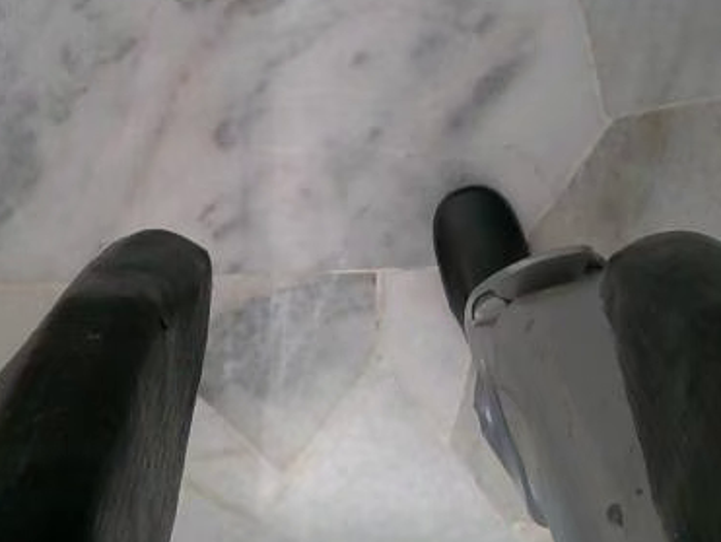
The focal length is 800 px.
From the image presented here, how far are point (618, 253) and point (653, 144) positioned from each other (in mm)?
543

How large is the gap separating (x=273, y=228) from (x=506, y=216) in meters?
0.188

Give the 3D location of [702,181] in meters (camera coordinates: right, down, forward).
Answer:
(0.261, -0.069, 0.601)

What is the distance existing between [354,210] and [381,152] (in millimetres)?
52

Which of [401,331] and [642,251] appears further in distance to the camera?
[401,331]

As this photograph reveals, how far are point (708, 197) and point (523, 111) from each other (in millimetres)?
154

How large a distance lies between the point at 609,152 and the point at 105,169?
0.410 meters

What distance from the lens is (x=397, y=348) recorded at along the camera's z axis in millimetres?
650

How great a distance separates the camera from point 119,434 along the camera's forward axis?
2.50 inches

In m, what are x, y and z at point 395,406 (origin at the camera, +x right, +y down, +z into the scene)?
(0.029, 0.111, 0.658)

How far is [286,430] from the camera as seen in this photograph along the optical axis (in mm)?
674

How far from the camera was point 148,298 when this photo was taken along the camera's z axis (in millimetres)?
78

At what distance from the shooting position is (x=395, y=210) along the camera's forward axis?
634 millimetres

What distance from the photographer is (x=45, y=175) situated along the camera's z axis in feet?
2.193

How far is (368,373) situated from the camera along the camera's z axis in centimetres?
65.7

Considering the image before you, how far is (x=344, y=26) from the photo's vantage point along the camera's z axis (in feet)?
2.017

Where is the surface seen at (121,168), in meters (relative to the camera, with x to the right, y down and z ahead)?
(-0.200, -0.087, 0.658)

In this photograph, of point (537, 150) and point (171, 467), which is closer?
point (171, 467)

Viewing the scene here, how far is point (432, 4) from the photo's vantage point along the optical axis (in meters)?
0.604

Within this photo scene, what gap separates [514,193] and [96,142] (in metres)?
0.348
